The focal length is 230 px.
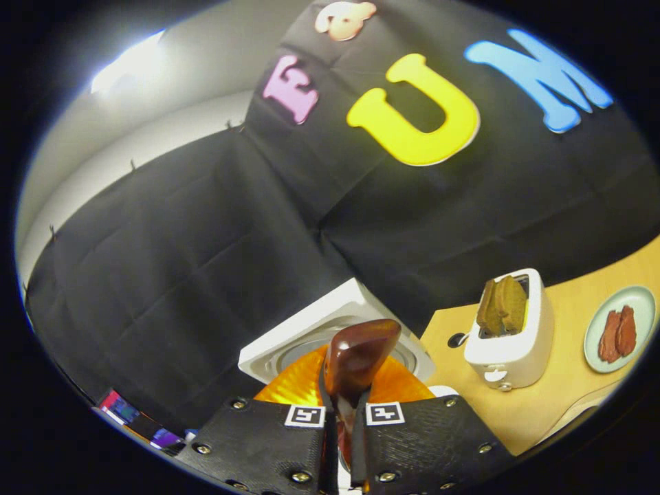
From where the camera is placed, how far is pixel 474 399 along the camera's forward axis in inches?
10.60

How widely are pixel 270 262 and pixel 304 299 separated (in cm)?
25.9

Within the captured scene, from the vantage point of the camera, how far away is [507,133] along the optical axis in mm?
291

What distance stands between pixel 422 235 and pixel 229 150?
1157mm

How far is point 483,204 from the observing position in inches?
16.93

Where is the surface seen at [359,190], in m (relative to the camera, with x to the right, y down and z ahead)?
(0.097, -0.212, 0.703)

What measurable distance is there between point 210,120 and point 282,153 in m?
1.043

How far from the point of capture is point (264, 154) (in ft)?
3.159

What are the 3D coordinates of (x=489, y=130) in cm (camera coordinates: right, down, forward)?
(33.8, -29.4, 32.0)

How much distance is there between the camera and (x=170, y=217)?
0.830m

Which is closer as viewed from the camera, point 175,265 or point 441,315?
point 441,315

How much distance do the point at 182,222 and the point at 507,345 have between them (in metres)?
1.180

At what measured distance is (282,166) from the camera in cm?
93.0

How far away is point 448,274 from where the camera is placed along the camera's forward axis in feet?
1.953

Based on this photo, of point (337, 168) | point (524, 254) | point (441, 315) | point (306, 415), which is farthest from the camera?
point (337, 168)

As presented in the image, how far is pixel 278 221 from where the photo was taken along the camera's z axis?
101.6 cm

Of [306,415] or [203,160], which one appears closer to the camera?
[306,415]

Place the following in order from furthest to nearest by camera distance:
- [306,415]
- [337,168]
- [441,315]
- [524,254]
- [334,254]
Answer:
1. [334,254]
2. [337,168]
3. [441,315]
4. [524,254]
5. [306,415]

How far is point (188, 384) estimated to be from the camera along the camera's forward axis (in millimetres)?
652

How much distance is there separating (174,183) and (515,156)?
131.5 centimetres

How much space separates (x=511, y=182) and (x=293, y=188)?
2.656 feet

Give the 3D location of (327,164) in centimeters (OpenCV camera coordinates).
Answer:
(-1.2, -33.3, 73.5)

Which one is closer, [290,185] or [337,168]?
[337,168]
